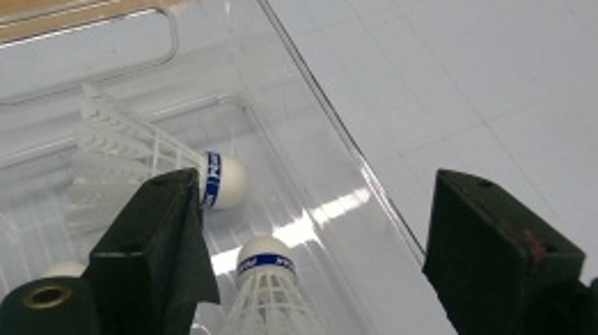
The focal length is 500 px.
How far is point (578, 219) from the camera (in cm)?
27.5
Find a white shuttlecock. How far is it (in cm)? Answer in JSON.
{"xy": [127, 152], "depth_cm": 19.9}
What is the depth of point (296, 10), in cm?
31.8
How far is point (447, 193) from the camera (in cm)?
10.2
